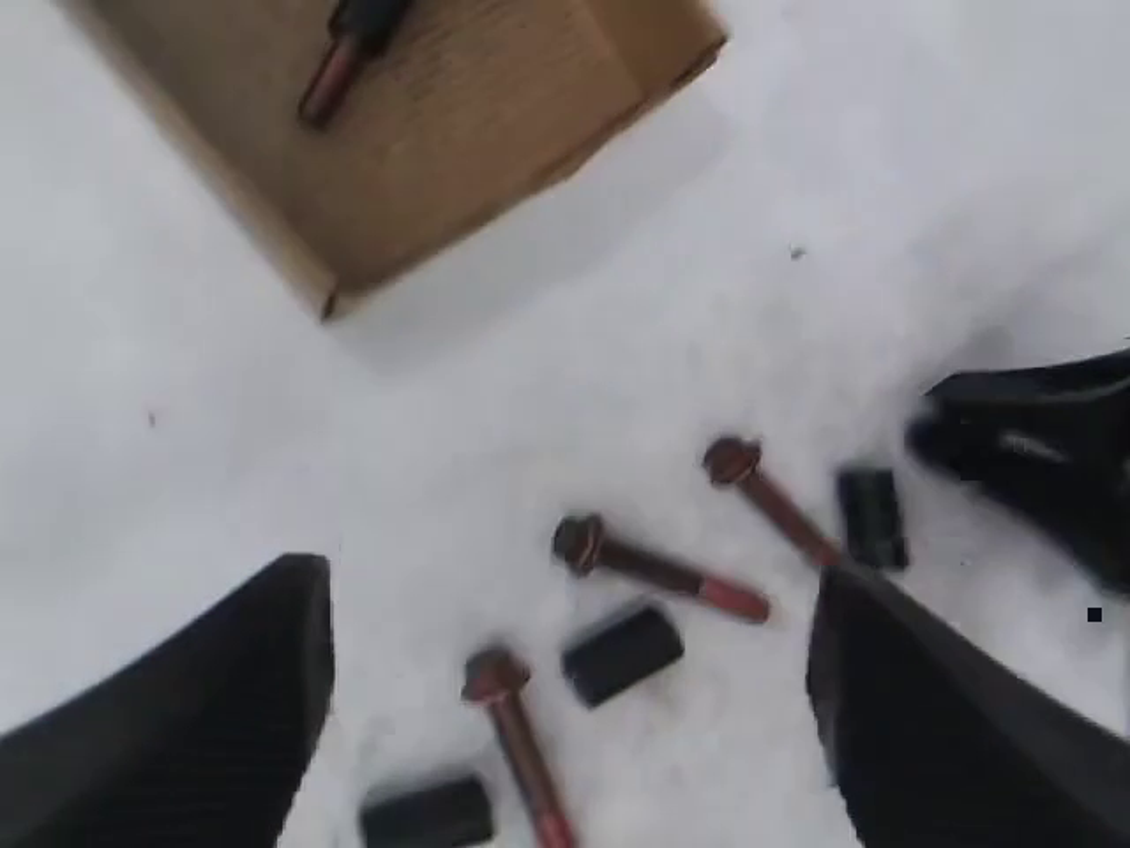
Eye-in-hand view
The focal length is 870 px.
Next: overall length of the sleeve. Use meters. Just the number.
0.035

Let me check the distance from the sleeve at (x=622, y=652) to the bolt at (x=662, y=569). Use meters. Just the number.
0.028

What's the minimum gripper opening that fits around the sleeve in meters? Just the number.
0.019

